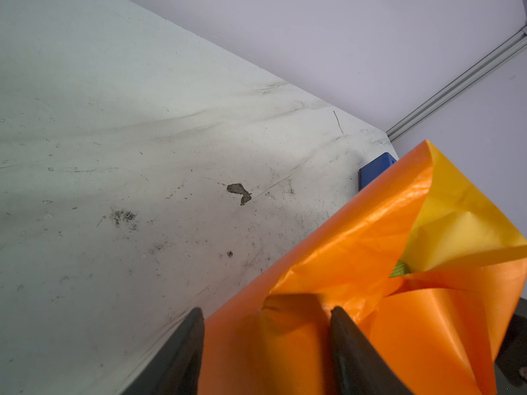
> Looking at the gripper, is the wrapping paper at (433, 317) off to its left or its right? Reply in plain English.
Right.
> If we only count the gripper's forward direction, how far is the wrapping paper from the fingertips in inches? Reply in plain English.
0.4 in.
